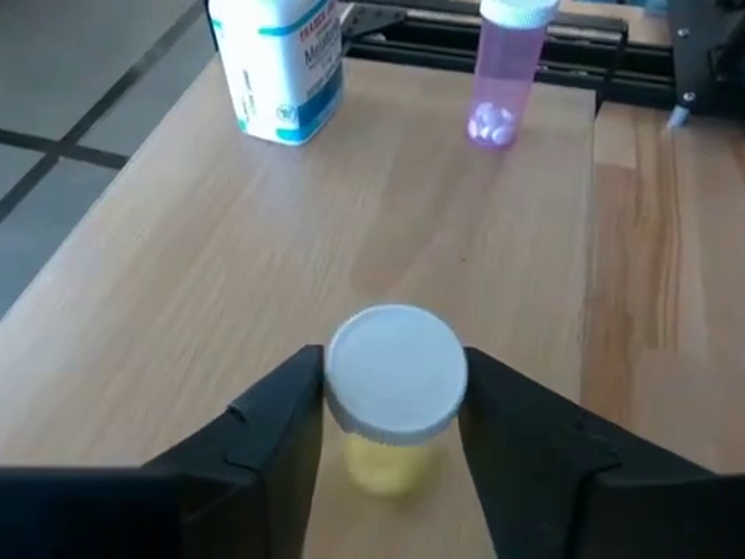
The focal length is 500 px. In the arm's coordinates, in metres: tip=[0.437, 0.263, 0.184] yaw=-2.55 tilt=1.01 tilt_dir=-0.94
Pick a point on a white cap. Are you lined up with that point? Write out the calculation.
White cap: pixel (393, 381)
Spot straight below the gripper: (399, 371)
Gap right in the picture ~ -0.002 m
Gap up in the picture ~ -0.010 m
Picture right, in the arm's axes = (cos(yaw), sin(yaw)) = (cos(-2.55), sin(-2.55)) = (-0.830, -0.558)
Picture up, in the arm's axes = (-sin(yaw), cos(yaw)) = (0.558, -0.830)
Move = gap right * picture right + gap up * picture up = -0.002 * (-0.830, -0.558) + (-0.010) * (0.558, -0.830) = (-0.004, 0.009) m
Goal = tip + move = (0.437, 0.263) + (-0.004, 0.009) = (0.433, 0.272) m
Length of the move = sqrt((-0.004)**2 + 0.009**2) = 0.010 m
Lined up (within 0.02 m)? 0.010 < 0.02, so yes
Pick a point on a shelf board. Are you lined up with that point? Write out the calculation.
Shelf board: pixel (163, 311)
Spot straight below the gripper: (399, 371)
Gap right in the picture ~ -0.079 m
Gap up in the picture ~ 0.049 m
Picture right, in the arm's axes = (cos(yaw), sin(yaw)) = (cos(-2.55), sin(-2.55)) = (-0.830, -0.558)
Picture up, in the arm's axes = (-sin(yaw), cos(yaw)) = (0.558, -0.830)
Move = gap right * picture right + gap up * picture up = -0.079 * (-0.830, -0.558) + 0.049 * (0.558, -0.830) = (0.093, 0.003) m
Goal = tip + move = (0.437, 0.263) + (0.093, 0.003) = (0.530, 0.266) m
Length of the move = sqrt(0.093**2 + 0.003**2) = 0.093 m
Lined up (within 0.02 m)? 0.093 >= 0.02, so no
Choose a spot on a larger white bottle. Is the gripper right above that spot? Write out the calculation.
Larger white bottle: pixel (275, 69)
Spot straight below the gripper: (399, 371)
Gap right in the picture ~ -0.041 m
Gap up in the picture ~ 0.133 m
Picture right, in the arm's axes = (cos(yaw), sin(yaw)) = (cos(-2.55), sin(-2.55)) = (-0.830, -0.558)
Picture up, in the arm's axes = (-sin(yaw), cos(yaw)) = (0.558, -0.830)
Move = gap right * picture right + gap up * picture up = -0.041 * (-0.830, -0.558) + 0.133 * (0.558, -0.830) = (0.108, -0.088) m
Goal = tip + move = (0.437, 0.263) + (0.108, -0.088) = (0.545, 0.175) m
Length of the move = sqrt(0.108**2 + (-0.088)**2) = 0.139 m
Lined up (within 0.02 m)? 0.139 >= 0.02, so no
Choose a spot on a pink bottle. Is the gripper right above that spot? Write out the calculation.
Pink bottle: pixel (506, 78)
Spot straight below the gripper: (399, 371)
Gap right in the picture ~ 0.051 m
Gap up in the picture ~ 0.135 m
Picture right, in the arm's axes = (cos(yaw), sin(yaw)) = (cos(-2.55), sin(-2.55)) = (-0.830, -0.558)
Picture up, in the arm's axes = (-sin(yaw), cos(yaw)) = (0.558, -0.830)
Move = gap right * picture right + gap up * picture up = 0.051 * (-0.830, -0.558) + 0.135 * (0.558, -0.830) = (0.033, -0.141) m
Goal = tip + move = (0.437, 0.263) + (0.033, -0.141) = (0.470, 0.122) m
Length of the move = sqrt(0.033**2 + (-0.141)**2) = 0.145 m
Lined up (within 0.02 m)? 0.145 >= 0.02, so no
